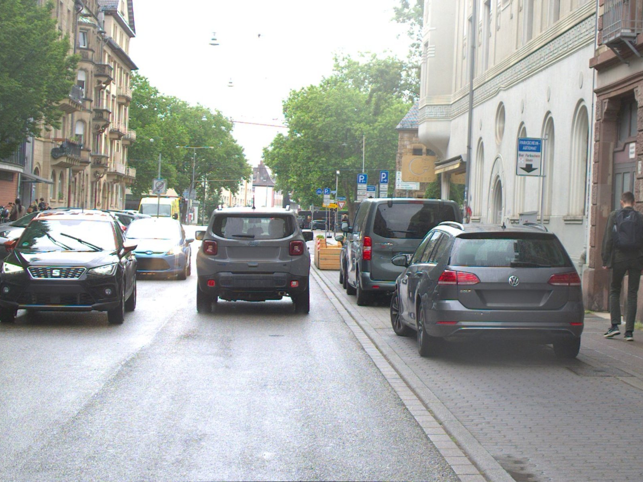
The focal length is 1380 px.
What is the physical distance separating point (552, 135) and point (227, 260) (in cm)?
1040

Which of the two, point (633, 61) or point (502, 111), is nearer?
point (633, 61)

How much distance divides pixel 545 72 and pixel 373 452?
21.8m

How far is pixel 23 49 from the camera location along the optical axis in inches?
1513

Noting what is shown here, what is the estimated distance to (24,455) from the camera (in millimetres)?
8728

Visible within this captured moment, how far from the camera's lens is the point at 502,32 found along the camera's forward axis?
3777 centimetres

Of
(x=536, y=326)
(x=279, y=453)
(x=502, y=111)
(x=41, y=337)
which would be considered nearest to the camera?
(x=279, y=453)

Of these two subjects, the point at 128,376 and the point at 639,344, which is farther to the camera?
the point at 639,344

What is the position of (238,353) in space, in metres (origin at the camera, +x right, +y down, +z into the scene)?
(-0.93, 1.25, 15.39)

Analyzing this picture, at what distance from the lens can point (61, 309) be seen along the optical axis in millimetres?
18670

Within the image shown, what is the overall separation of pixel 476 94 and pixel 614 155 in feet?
57.7

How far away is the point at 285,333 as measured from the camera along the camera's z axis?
18.3 meters

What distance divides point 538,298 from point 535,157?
508 inches

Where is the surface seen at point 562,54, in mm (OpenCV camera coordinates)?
(4897, -3773, 28018)

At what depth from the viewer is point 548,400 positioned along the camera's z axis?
460 inches

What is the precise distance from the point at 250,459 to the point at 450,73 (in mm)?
35892

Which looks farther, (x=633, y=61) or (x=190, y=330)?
(x=633, y=61)

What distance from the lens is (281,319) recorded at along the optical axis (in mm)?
20474

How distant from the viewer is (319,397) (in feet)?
38.7

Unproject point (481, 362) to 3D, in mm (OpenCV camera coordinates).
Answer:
(1691, 1284, 14625)

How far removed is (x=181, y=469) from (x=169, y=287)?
1977 cm

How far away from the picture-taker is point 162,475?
8.02 m

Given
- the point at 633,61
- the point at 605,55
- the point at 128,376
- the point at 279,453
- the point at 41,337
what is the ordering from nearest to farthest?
the point at 279,453 < the point at 128,376 < the point at 41,337 < the point at 633,61 < the point at 605,55
